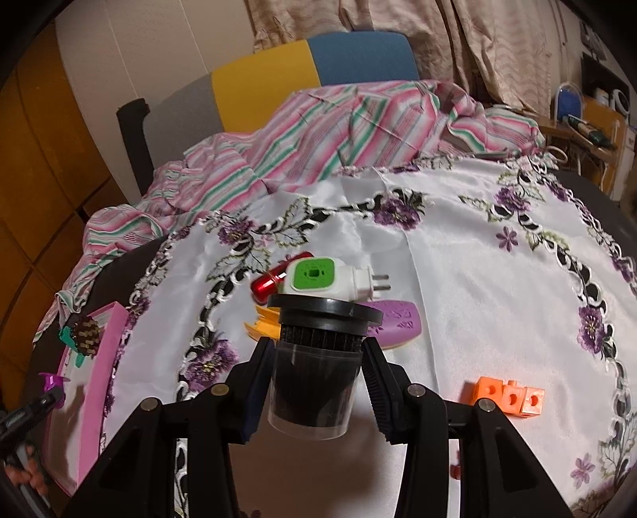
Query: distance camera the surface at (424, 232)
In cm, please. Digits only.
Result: 26.2
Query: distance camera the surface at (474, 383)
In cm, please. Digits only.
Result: 14.6
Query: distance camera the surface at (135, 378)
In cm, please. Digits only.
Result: 21.3
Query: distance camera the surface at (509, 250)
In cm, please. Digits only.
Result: 21.6
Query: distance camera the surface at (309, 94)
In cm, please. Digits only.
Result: 56.7
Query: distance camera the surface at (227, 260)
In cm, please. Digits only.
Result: 30.4
